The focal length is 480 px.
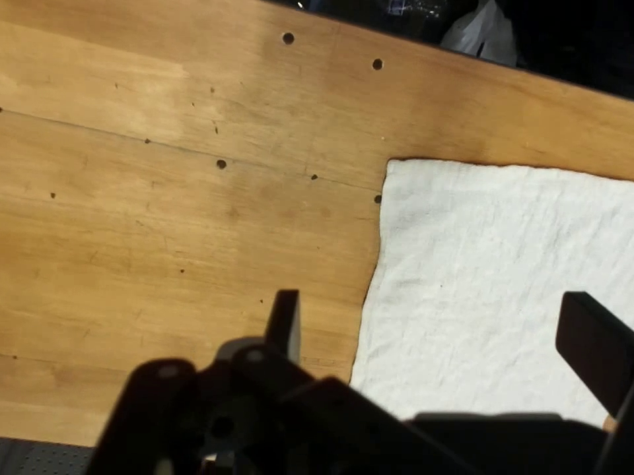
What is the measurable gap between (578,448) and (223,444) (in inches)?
2.99

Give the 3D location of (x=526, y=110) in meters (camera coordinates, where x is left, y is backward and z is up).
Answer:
(-0.198, -0.451, 0.121)

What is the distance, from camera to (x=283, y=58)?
1.414 feet

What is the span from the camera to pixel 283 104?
452 mm

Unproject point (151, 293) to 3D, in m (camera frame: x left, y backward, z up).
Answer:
(0.188, -0.563, -0.064)

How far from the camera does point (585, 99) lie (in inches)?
17.56

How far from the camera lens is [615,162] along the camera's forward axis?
0.477 m

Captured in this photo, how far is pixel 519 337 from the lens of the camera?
0.593 m

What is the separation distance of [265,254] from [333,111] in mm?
173

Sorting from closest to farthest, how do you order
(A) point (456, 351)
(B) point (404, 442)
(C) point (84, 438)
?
(B) point (404, 442)
(A) point (456, 351)
(C) point (84, 438)

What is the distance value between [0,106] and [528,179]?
19.93 inches

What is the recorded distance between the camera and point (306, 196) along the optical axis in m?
0.497

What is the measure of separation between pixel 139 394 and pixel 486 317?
53.7cm

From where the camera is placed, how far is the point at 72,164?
484mm

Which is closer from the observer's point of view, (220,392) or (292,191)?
(220,392)

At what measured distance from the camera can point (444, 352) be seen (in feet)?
1.994

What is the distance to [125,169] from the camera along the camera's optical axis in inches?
19.17

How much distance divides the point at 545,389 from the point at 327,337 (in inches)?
11.98

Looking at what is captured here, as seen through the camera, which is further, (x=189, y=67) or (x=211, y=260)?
(x=211, y=260)

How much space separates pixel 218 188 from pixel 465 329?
0.338m

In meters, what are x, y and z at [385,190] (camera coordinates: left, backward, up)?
(-0.070, -0.490, 0.048)

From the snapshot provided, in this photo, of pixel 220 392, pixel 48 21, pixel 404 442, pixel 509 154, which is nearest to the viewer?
pixel 404 442

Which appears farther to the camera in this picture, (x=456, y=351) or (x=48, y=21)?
(x=456, y=351)
